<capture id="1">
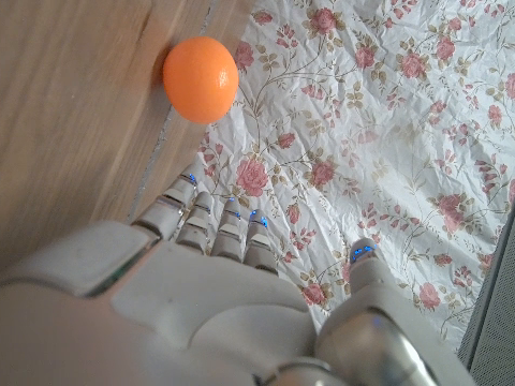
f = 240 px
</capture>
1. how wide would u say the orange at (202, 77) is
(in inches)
2.8 inches
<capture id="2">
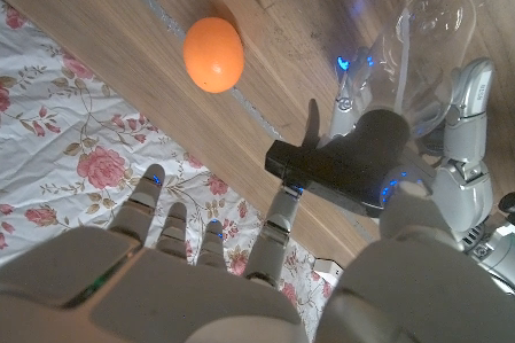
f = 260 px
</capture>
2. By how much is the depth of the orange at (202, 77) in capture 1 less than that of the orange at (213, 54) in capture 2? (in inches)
2.6 inches
